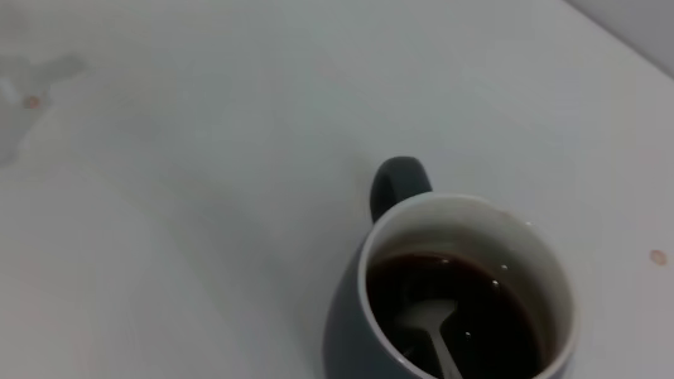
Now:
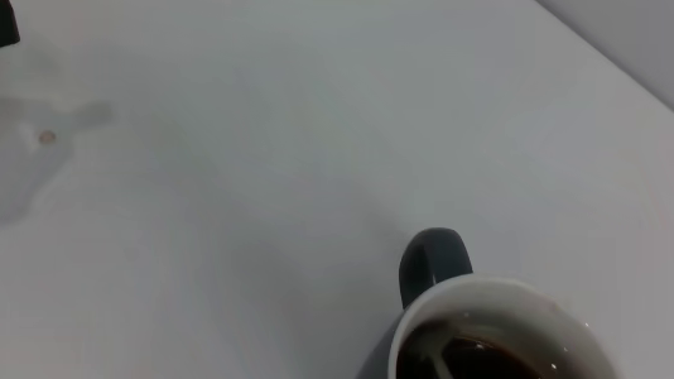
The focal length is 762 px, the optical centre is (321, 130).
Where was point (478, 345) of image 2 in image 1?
[443, 260]
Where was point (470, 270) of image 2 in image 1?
[428, 190]
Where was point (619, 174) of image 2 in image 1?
[574, 101]
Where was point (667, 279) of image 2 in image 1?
[619, 195]
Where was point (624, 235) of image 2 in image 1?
[579, 157]
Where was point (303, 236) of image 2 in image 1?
[277, 173]
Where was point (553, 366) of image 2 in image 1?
[504, 267]
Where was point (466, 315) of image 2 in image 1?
[426, 230]
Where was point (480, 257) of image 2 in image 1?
[444, 183]
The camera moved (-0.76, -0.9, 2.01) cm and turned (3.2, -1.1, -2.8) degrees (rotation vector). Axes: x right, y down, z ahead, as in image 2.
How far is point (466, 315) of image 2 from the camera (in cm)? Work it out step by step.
Same point in image 1: (426, 230)
Lens distortion: small
Corrected for the turn = (426, 230) rotated by (-3.2, 1.1, 2.8) degrees = (436, 279)
Disparity in y = 279 - 315 = -36 px
Pixels from centre = 279 - 130 = 149 px
Depth = (focal length · move down - pixels from centre · move ahead) / disparity = (762 · (-0.9) - 149 · 2.01) / (-36) = (-685.8 - 299.49) / (-36) = -985.29 / (-36) = 27.4 cm
